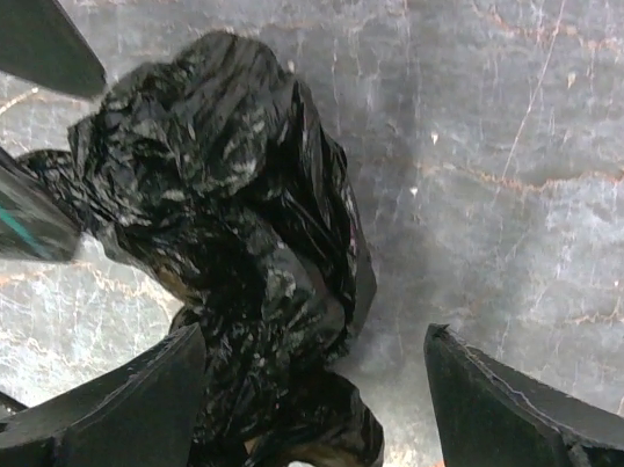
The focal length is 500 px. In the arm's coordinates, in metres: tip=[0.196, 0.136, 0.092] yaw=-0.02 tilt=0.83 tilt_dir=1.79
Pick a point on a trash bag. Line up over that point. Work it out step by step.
Trash bag: pixel (200, 179)
Going straight down, the gripper lands at: (325, 327)
Error right in the image ~ -0.041 m
Error up in the image ~ 0.049 m
Image right, in the arm's axes = (cos(yaw), sin(yaw)) = (cos(-0.02), sin(-0.02)) = (1.000, -0.020)
Image up, in the arm's axes = (-sin(yaw), cos(yaw)) = (0.020, 1.000)
Move = error right * image right + error up * image up = -0.041 * (1.000, -0.020) + 0.049 * (0.020, 1.000) = (-0.040, 0.050) m
Goal = tip + move = (0.196, 0.136) + (-0.040, 0.050) = (0.156, 0.186) m
Length of the move = sqrt((-0.040)**2 + 0.050**2) = 0.064 m
Already lined up (within 0.02 m)? 0.064 >= 0.02, so no
